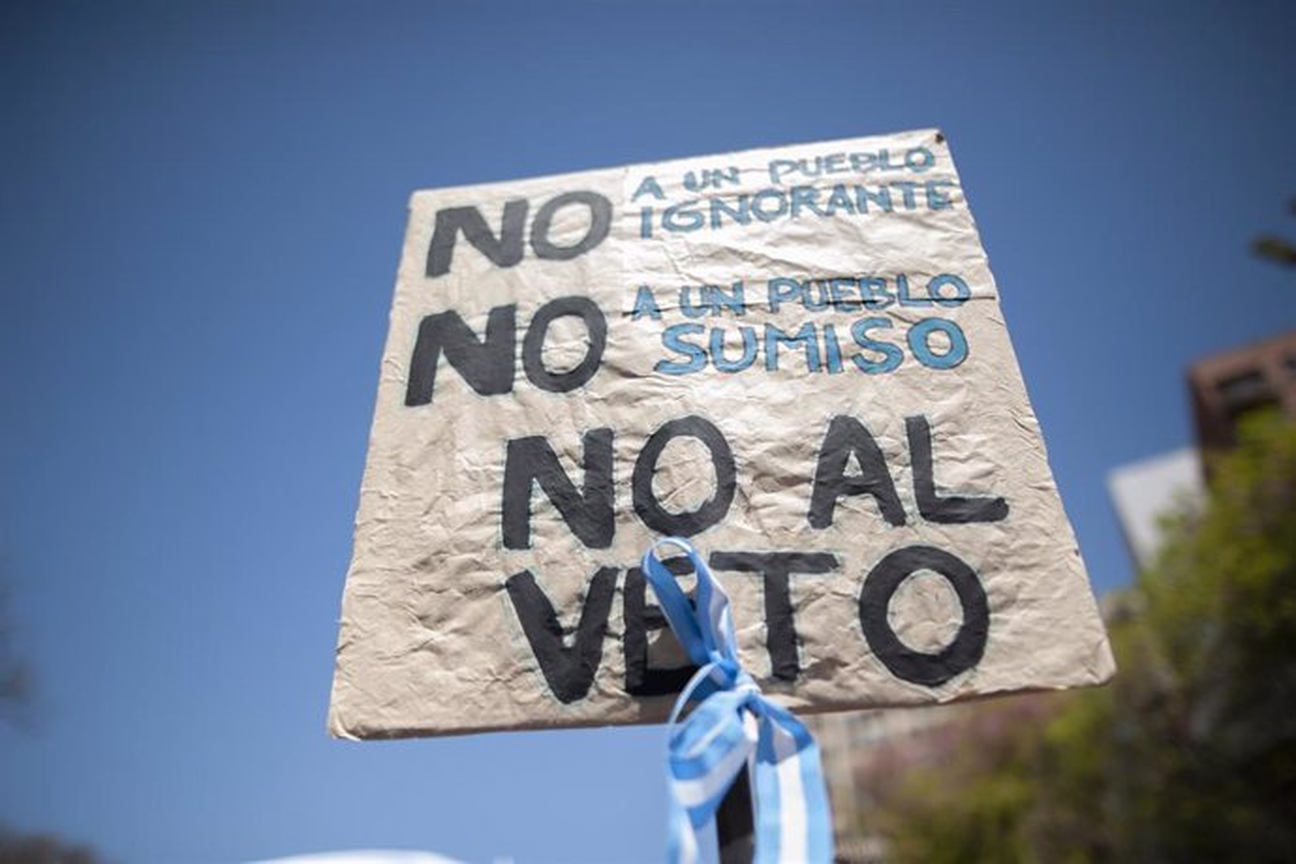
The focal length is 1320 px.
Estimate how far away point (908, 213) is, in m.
1.102
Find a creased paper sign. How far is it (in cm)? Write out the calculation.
Pixel: (703, 434)
Edge pixels: (365, 479), (1030, 417)
Apparent size = √((1030 − 365)² + (479 − 417)²) = 668 px
Actual size ≈ 50.0 cm
Depth = focal length × actual size / apparent size = 1320 × 50.0 / 668 = 98.8 cm
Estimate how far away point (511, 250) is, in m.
1.134
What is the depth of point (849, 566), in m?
0.921
